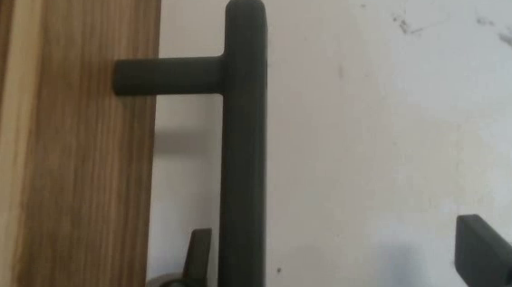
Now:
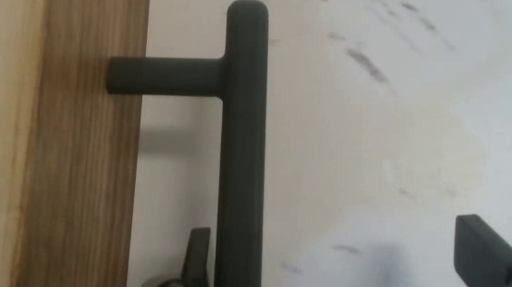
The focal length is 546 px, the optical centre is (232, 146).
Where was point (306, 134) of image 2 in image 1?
[463, 126]
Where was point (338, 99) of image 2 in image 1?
[495, 87]
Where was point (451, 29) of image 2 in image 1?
out of view
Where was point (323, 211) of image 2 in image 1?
[490, 206]
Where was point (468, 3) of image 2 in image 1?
out of view
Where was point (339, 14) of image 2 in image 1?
[488, 0]
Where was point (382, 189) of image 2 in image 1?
out of view
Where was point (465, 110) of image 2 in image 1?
out of view
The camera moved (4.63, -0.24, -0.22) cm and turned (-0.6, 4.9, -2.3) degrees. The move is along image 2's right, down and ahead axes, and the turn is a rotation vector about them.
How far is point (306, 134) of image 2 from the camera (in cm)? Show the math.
In image 1: (463, 126)
Lens distortion: small
Without the rotation = (463, 126) rotated by (0.6, -4.9, 2.3) degrees = (411, 129)
Disparity in x = 411 - 306 = 105 px
Pixels from centre = 411 - 232 = 179 px
Depth = (focal length * move right - pixels from centre * move ahead) / disparity = (546 * 4.63 - 179 * (-0.22)) / 105 = (2527.98 - (-39.38)) / 105 = 2567.36 / 105 = 24.5 cm
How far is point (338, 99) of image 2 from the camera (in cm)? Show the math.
In image 1: (495, 87)
Lens distortion: small
Without the rotation = (495, 87) rotated by (0.6, -4.9, 2.3) degrees = (442, 93)
Disparity in x = 442 - 338 = 104 px
Pixels from centre = 442 - 232 = 210 px
Depth = (focal length * move right - pixels from centre * move ahead) / disparity = (546 * 4.63 - 210 * (-0.22)) / 104 = (2527.98 - (-46.2)) / 104 = 2574.18 / 104 = 24.8 cm
